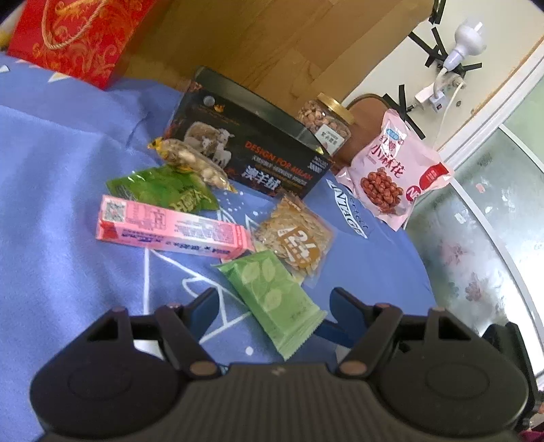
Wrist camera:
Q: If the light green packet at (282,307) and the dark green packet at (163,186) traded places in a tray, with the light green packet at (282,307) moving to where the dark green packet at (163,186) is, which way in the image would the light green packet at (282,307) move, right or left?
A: Left
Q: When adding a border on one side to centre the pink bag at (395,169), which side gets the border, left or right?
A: Right
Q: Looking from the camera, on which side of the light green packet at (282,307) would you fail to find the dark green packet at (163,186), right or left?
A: Right
